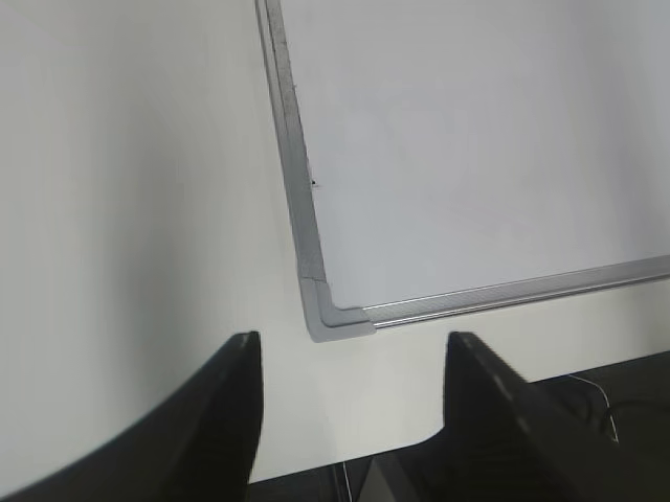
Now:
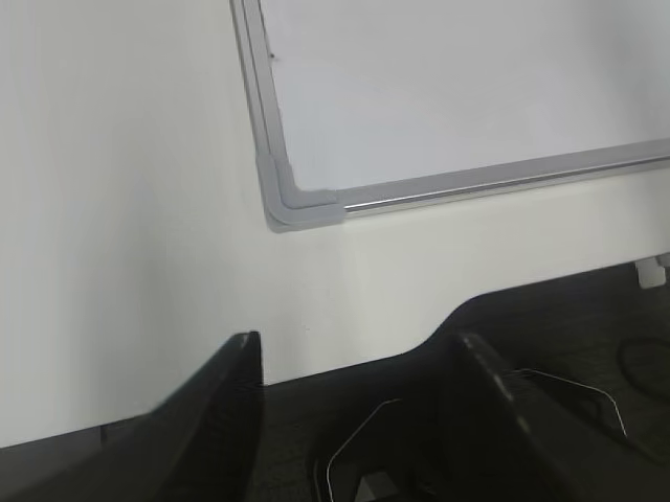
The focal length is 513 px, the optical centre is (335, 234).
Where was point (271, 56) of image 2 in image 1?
[313, 183]
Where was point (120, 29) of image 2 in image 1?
[180, 156]
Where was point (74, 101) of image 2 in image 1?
[144, 226]
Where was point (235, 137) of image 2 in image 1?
[280, 256]
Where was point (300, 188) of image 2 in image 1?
[337, 306]
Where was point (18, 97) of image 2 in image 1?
[95, 223]
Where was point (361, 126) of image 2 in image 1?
[390, 247]
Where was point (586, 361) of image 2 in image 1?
hidden
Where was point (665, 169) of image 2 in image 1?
[658, 283]
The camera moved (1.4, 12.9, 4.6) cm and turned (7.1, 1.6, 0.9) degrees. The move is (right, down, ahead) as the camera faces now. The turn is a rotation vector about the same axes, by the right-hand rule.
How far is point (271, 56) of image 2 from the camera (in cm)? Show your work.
In image 1: (313, 183)
Lens distortion: small
With the camera's turn undone = (313, 183) rotated by (-7.1, -1.6, -0.9) degrees = (298, 247)
Parallax in y = 247 - 56 = 191 px
Pixels from centre = 247 - 234 = 13 px
Depth = (focal length * move down - pixels from centre * move ahead) / parallax = (513 * 12.9 - 13 * 4.6) / 191 = (6617.7 - 59.8) / 191 = 6557.9 / 191 = 34.3 cm
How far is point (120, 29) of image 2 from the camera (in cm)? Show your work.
In image 1: (180, 156)
Lens distortion: small
With the camera's turn undone = (180, 156) rotated by (-7.1, -1.6, -0.9) degrees = (165, 222)
Parallax in y = 222 - 29 = 193 px
Pixels from centre = 222 - 234 = -12 px
Depth = (focal length * move down - pixels from centre * move ahead) / parallax = (513 * 12.9 - (-12) * 4.6) / 193 = (6617.7 - (-55.2)) / 193 = 6672.9 / 193 = 34.6 cm
